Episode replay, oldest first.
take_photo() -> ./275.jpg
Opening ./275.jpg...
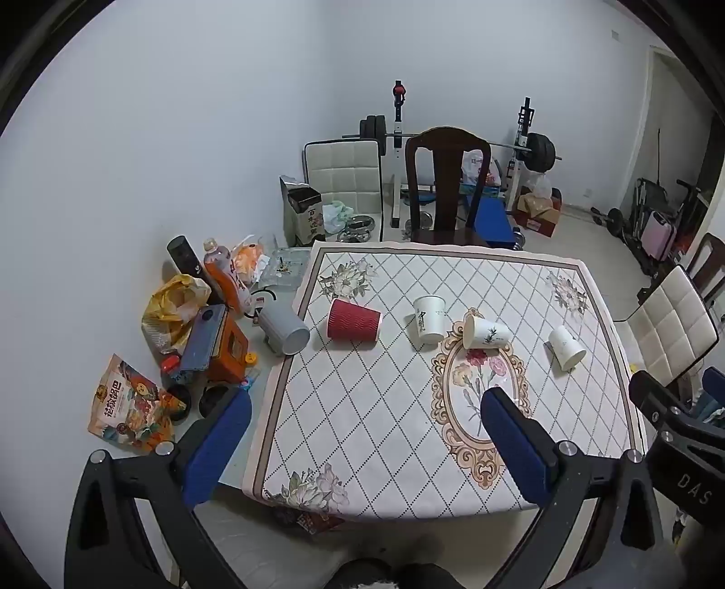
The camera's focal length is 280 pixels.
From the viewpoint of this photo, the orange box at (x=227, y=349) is 508 mm away.
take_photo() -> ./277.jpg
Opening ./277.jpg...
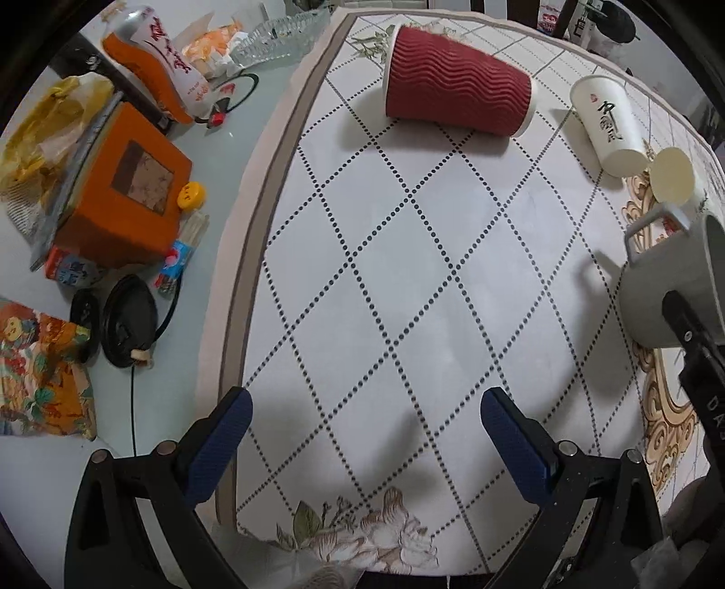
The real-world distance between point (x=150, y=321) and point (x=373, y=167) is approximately 229 mm.
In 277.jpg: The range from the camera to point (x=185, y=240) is 201 mm.
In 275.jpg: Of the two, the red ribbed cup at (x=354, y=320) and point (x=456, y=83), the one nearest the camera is the red ribbed cup at (x=354, y=320).
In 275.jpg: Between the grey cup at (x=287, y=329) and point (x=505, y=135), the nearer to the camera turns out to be the grey cup at (x=287, y=329).
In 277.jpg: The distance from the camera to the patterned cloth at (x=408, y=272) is 173 mm.
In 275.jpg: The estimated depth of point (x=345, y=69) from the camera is 1553 mm.
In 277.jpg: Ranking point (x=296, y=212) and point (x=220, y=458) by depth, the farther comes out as point (x=296, y=212).
